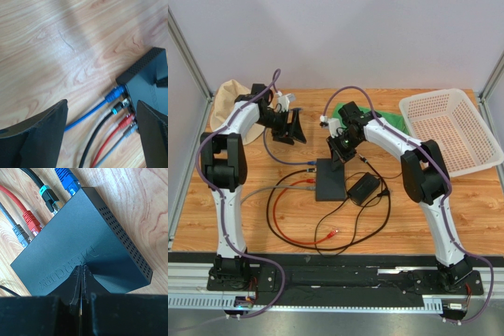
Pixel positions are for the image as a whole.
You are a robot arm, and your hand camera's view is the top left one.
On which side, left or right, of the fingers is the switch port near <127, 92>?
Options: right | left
right

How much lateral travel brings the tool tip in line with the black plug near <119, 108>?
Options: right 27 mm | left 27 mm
right 27 mm

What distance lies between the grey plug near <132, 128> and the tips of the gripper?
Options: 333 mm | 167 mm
167 mm

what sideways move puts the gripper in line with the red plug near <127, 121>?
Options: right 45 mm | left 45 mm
right 45 mm

